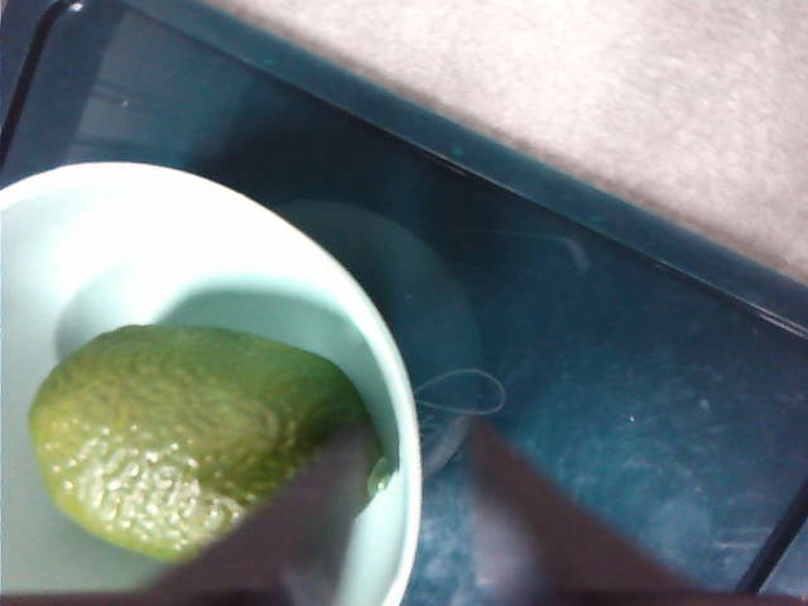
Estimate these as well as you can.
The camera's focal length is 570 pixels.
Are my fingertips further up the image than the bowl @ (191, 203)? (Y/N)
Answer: N.
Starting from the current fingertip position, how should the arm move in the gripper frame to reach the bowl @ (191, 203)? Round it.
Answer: Left by 0.05 metres / up by 0.05 metres / forward by 0.01 metres.
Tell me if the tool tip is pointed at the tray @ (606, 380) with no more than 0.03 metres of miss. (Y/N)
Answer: N.
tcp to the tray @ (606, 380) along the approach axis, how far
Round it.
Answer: Approx. 0.03 metres.
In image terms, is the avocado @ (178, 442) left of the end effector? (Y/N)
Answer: Y.
